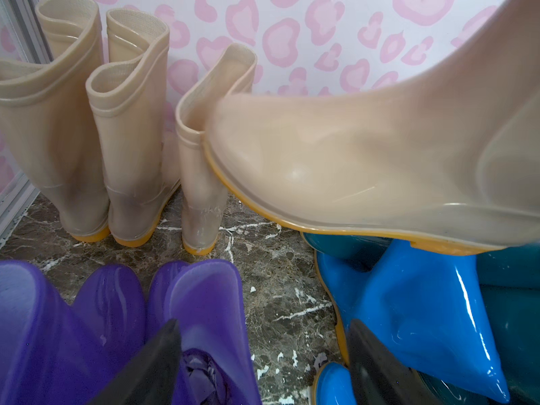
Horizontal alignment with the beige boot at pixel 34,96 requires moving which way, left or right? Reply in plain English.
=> That's left.
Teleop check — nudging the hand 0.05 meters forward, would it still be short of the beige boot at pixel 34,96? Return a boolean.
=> True
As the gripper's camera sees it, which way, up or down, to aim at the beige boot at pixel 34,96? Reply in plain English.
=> Head up to aim at the beige boot at pixel 34,96.
